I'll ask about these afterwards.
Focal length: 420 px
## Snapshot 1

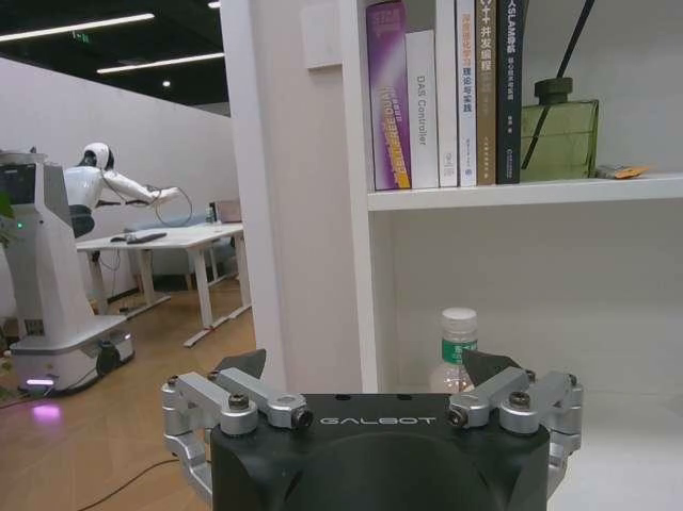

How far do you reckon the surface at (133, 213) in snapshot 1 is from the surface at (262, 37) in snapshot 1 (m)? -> 4.00 metres
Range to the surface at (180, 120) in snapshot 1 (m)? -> 5.07 metres
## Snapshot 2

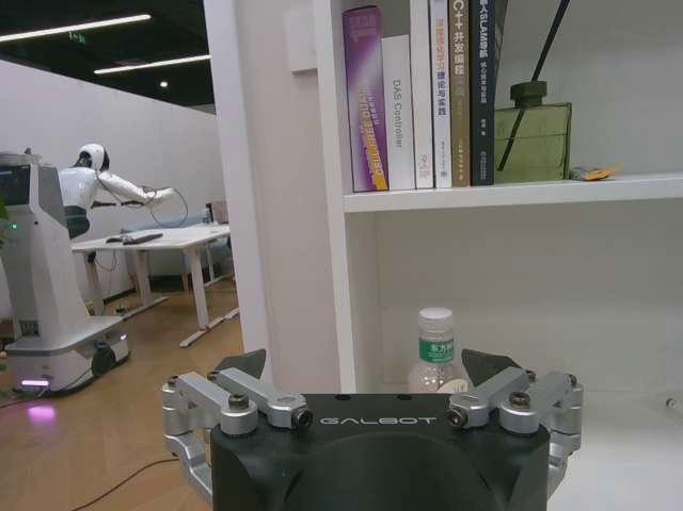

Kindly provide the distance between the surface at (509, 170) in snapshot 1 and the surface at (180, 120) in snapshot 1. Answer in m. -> 5.35 metres
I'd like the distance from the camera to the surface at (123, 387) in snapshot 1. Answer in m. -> 2.36 metres
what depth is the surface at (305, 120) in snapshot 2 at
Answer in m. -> 0.68 metres
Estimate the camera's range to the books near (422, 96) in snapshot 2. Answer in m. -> 0.46 metres
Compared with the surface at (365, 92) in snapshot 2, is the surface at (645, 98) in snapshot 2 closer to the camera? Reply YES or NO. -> NO
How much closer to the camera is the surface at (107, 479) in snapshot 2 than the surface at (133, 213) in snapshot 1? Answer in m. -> 2.52 metres
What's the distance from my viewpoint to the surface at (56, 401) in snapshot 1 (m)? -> 2.25 metres
